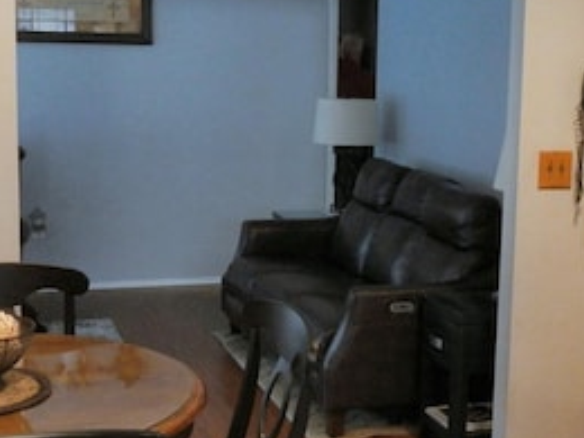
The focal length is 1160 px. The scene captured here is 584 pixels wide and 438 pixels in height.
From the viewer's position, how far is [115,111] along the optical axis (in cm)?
760

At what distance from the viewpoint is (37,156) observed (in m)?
7.53

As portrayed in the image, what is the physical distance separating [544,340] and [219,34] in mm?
4169

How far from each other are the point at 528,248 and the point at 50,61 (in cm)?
426

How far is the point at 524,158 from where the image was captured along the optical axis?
157 inches

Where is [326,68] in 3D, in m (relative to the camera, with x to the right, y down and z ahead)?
(0.24, -1.02, 7.91)

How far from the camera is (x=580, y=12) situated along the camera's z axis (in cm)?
396

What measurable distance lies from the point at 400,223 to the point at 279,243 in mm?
950

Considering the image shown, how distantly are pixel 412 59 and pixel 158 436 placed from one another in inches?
203

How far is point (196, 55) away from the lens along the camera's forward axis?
7.67m

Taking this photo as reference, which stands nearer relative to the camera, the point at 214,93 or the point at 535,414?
the point at 535,414

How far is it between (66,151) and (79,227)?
50cm

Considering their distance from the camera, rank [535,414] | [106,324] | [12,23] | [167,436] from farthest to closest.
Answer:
[106,324]
[535,414]
[12,23]
[167,436]

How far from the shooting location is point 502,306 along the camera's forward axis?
4168mm

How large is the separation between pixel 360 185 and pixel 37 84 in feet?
7.33

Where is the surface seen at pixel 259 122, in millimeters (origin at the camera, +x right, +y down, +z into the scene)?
(-212, -647, 7857)

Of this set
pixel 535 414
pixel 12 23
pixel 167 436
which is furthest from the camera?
pixel 535 414

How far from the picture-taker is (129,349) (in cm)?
316

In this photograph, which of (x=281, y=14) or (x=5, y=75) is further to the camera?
(x=281, y=14)

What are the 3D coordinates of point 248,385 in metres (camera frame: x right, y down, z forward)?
(-0.11, 0.44, 3.14)

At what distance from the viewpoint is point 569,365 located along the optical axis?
4.15m

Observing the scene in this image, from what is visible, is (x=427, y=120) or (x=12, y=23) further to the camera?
(x=427, y=120)

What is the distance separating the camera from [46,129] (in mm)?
7512
